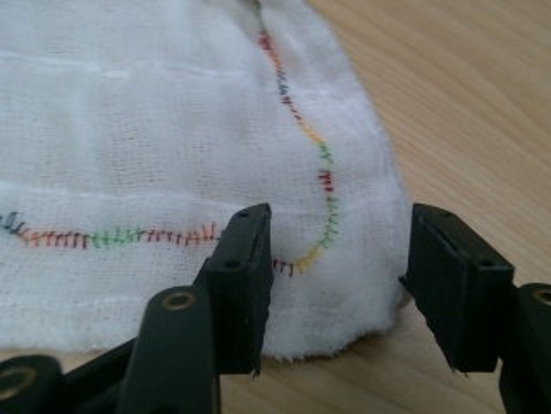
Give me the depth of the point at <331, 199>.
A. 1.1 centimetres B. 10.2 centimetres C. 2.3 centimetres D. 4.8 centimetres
B. 10.2 centimetres

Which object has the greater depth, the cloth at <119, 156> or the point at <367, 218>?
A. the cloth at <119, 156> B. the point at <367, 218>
A. the cloth at <119, 156>

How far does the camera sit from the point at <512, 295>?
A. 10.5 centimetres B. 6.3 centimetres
B. 6.3 centimetres

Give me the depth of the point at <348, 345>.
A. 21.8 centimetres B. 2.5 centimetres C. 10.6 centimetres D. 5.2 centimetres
C. 10.6 centimetres

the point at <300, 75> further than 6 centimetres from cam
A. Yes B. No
A. Yes

